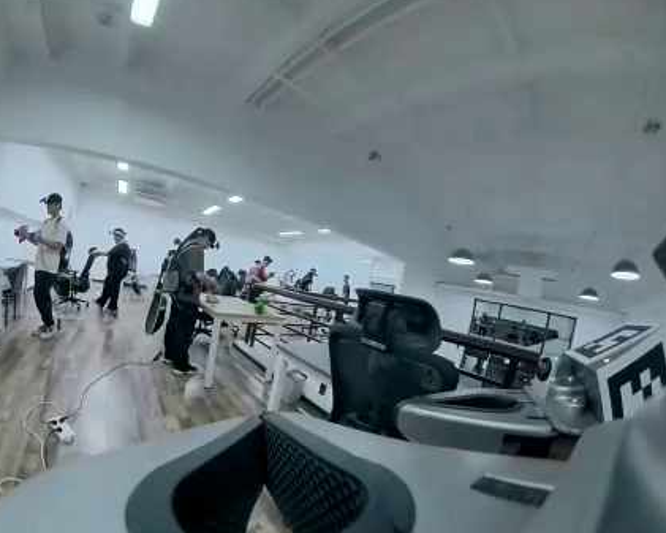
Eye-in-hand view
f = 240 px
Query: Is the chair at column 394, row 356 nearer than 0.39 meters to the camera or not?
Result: no
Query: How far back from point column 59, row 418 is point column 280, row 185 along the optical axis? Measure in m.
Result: That's about 2.57 meters.
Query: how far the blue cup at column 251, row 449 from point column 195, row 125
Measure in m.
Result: This image doesn't seem to have a blue cup in it.
